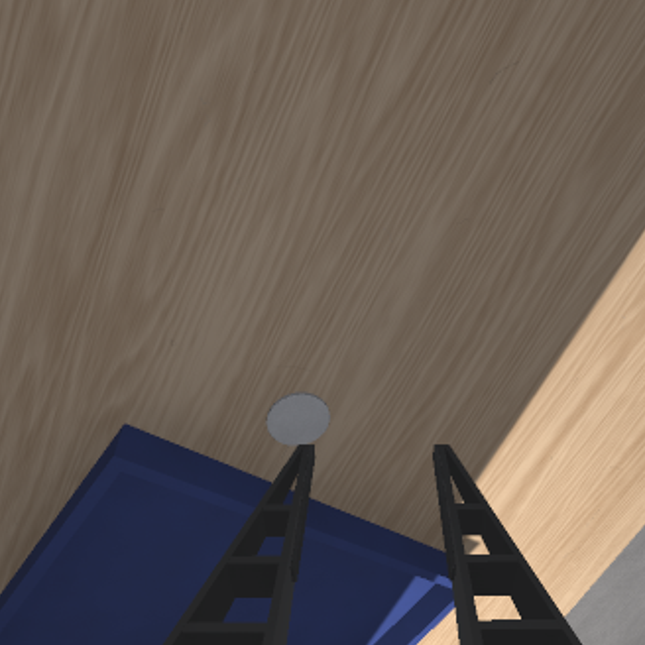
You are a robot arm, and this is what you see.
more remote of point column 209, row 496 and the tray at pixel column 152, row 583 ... tray at pixel column 152, row 583
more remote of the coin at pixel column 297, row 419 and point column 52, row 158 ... coin at pixel column 297, row 419
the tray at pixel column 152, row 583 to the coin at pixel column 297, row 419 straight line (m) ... 0.095
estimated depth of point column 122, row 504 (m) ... 0.190
